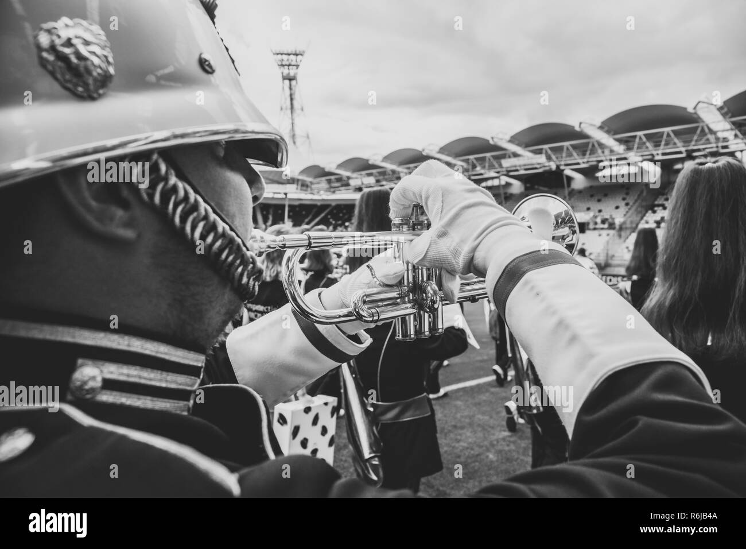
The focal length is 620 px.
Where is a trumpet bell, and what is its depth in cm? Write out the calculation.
Pixel: (550, 219)
Endpoints: (521, 200), (579, 240)
Span in the image = sqrt((579 - 521)^2 + (240 - 200)^2) = 70 px
Physical span ≈ 11.0 cm
Depth = focal length * physical span / span in the image = 620 * 11.0 / 70 = 97.4 cm
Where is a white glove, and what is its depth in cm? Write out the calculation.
Pixel: (455, 221)
Endpoints: (397, 185), (539, 248)
Span in the image = sqrt((539 - 397)^2 + (248 - 185)^2) = 155 px
Physical span ≈ 14.9 cm
Depth = focal length * physical span / span in the image = 620 * 14.9 / 155 = 59.6 cm
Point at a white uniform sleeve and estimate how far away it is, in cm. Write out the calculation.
Pixel: (288, 351)
Endpoints: (230, 362), (368, 336)
Span in the image = sqrt((368 - 230)^2 + (362 - 336)^2) = 140 px
Physical span ≈ 15.3 cm
Depth = focal length * physical span / span in the image = 620 * 15.3 / 140 = 67.8 cm
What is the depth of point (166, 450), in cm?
39.2
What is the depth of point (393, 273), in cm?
79.9
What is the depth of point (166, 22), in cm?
45.7
